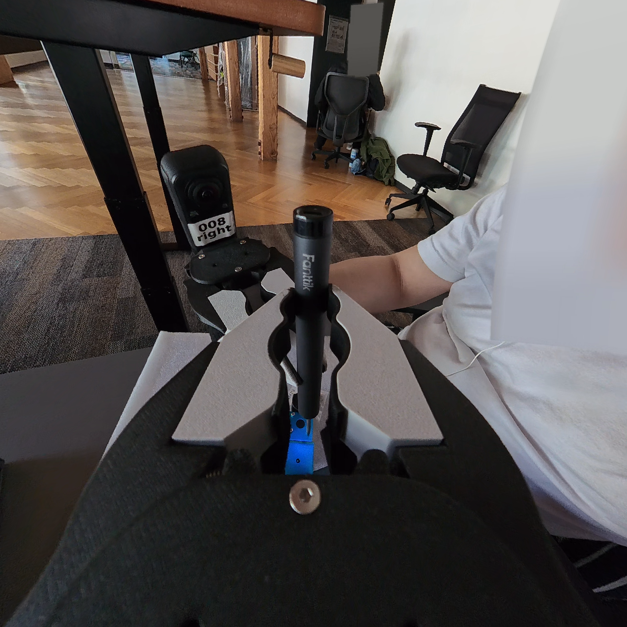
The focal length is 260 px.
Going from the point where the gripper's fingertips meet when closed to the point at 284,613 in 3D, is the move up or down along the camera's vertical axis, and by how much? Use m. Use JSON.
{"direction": "down", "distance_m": 0.058}

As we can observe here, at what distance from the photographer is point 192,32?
1.310ft

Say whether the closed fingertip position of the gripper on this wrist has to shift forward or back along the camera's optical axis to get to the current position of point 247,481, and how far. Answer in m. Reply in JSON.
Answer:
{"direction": "back", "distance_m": 0.100}

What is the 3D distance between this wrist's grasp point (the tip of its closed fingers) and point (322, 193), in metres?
2.862

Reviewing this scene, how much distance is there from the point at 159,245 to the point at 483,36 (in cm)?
297.5

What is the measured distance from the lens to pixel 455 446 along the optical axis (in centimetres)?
6.2

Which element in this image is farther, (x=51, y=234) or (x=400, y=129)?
(x=400, y=129)

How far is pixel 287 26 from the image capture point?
40.5 centimetres

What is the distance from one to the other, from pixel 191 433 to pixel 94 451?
274 mm

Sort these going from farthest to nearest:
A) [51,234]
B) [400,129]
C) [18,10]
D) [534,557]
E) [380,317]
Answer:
[400,129], [51,234], [380,317], [18,10], [534,557]

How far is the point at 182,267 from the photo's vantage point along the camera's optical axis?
1.586m

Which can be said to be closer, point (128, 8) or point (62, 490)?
point (62, 490)

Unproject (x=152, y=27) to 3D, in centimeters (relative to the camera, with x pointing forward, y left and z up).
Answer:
(38.1, 23.4, 41.5)

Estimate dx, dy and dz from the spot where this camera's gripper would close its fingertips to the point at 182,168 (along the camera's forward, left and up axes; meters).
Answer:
(0.027, 0.089, 0.084)

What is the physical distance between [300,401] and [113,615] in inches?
5.37

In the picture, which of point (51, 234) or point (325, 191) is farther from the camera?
point (325, 191)

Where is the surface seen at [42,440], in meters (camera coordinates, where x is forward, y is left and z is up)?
(0.251, 0.259, -0.122)

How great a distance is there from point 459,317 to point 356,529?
36.9 cm

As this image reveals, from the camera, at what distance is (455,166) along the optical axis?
89.32 inches

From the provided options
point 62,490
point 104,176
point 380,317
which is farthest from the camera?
point 380,317

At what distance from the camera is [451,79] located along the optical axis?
2.340 m

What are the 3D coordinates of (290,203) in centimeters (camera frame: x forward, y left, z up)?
(244.6, 21.7, 102.5)

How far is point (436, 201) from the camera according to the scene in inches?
106.50

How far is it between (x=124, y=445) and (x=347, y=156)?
13.355ft

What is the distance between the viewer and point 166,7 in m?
0.370

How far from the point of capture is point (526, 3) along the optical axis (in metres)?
1.766

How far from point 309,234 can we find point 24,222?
255.9 centimetres
